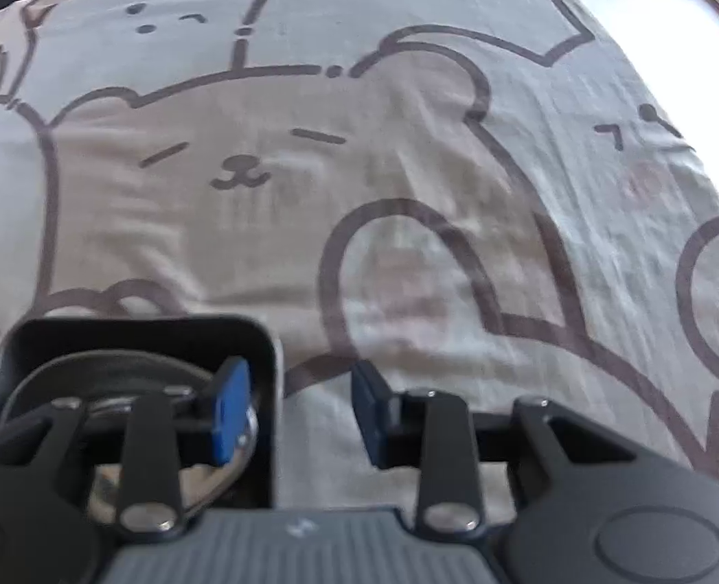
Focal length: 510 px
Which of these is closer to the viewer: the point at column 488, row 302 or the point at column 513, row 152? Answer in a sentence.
The point at column 488, row 302 is closer to the camera.
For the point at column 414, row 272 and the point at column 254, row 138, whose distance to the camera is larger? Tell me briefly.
The point at column 254, row 138, I'd say.
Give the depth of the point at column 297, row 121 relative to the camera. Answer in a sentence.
The camera is 31.7 centimeters from the point at column 297, row 121.
